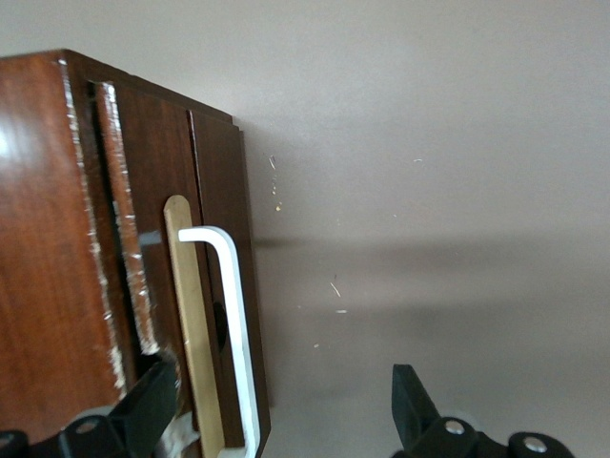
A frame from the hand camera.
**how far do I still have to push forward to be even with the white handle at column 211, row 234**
6.2 cm.

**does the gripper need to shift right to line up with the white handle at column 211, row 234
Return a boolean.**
False

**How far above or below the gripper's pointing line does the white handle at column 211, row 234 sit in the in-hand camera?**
5.6 cm up.

